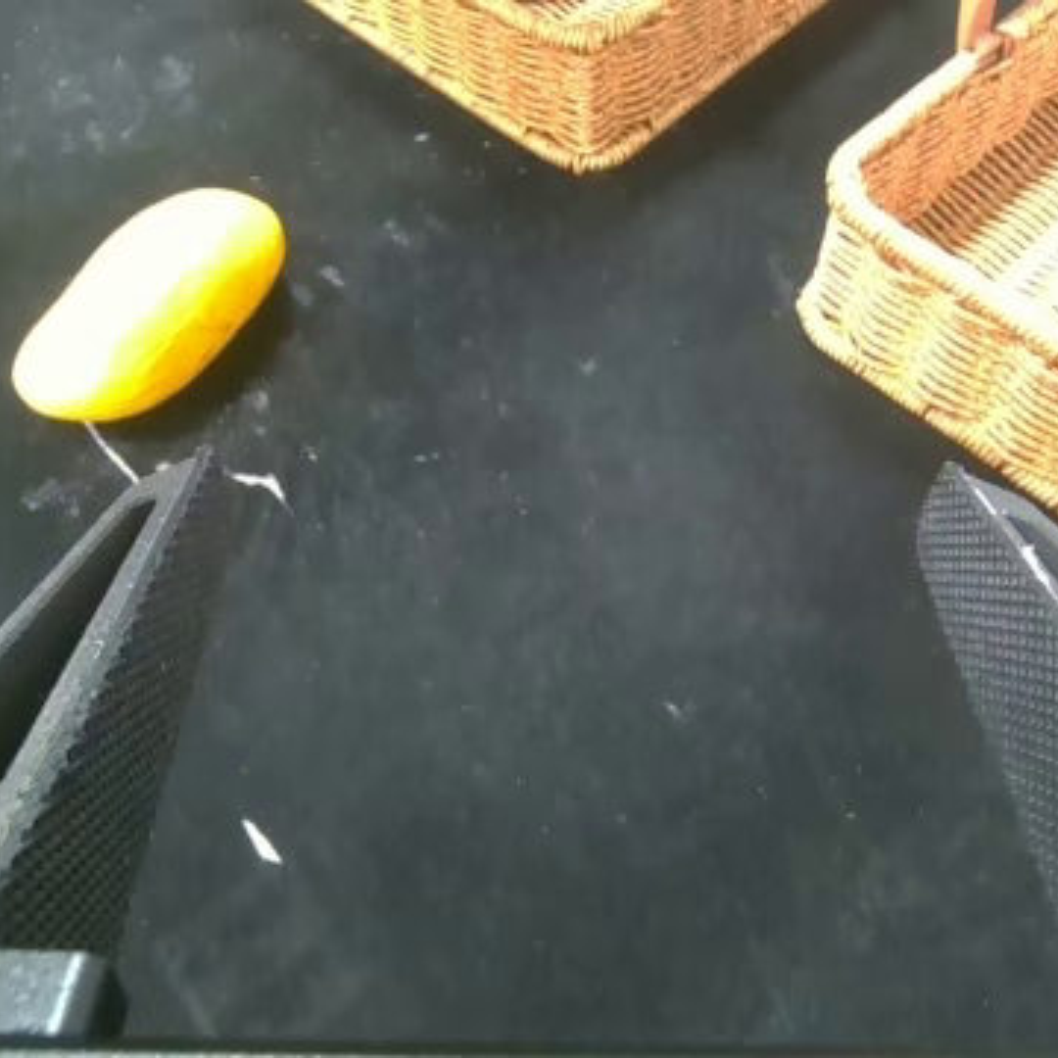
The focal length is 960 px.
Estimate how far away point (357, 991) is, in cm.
27.8
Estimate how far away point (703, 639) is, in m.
0.316
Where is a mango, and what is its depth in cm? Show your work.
Location: (151, 301)
Edges: (44, 415), (258, 201)
Size in the image = √((258 - 44)² + (415 - 201)²) = 303 px
Physical size ≈ 11.9 cm
Depth = focal length × physical size / size in the image = 960 × 11.9 / 303 = 37.7 cm
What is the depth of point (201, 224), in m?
0.375
